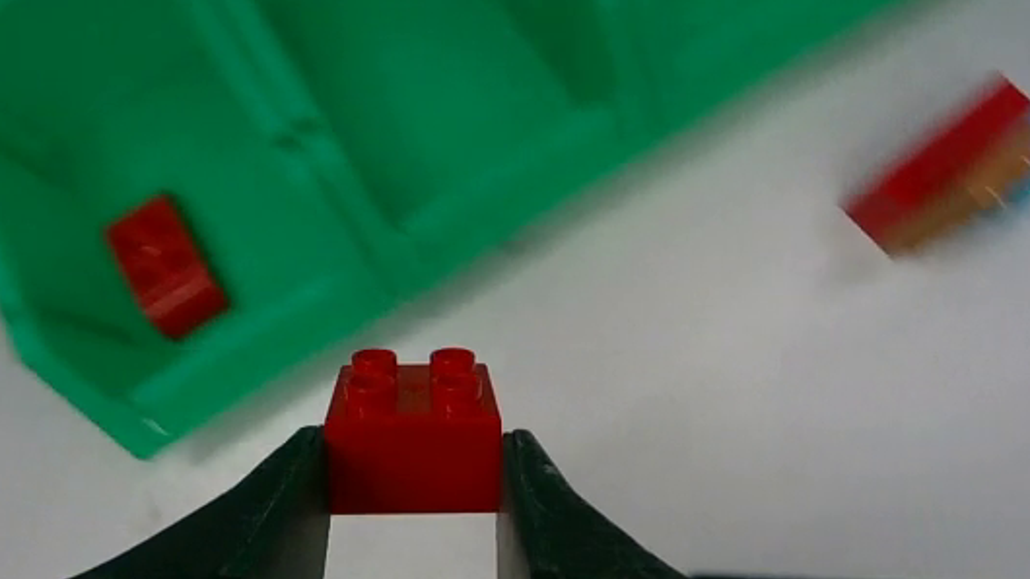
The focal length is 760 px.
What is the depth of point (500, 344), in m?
0.314
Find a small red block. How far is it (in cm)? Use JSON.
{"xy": [412, 432], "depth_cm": 13.1}
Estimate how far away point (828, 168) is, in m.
0.309
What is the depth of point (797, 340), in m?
0.300
